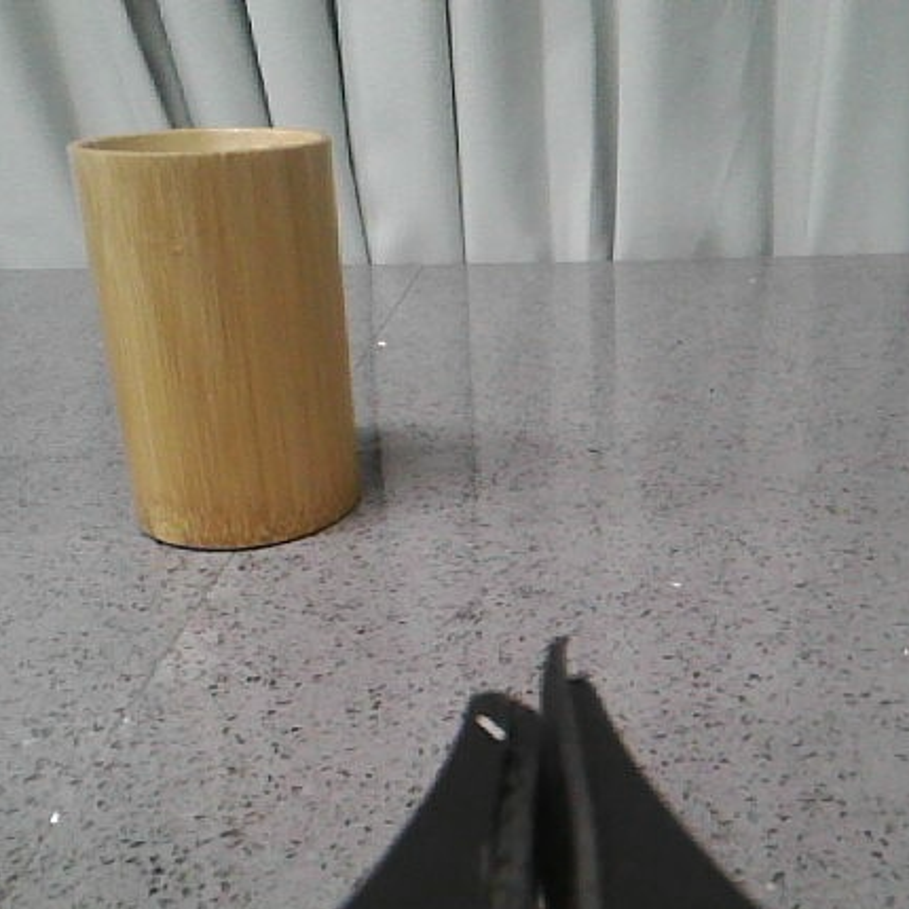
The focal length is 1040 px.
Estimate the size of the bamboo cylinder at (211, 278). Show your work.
Actual span ~ 14.8 cm
Opposite edges: (198, 130), (236, 545)
Apparent span = sqrt((236 - 198)**2 + (545 - 130)**2) = 417 px
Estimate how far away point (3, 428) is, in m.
0.476
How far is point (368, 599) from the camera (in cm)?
32.4
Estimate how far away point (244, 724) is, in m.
0.269
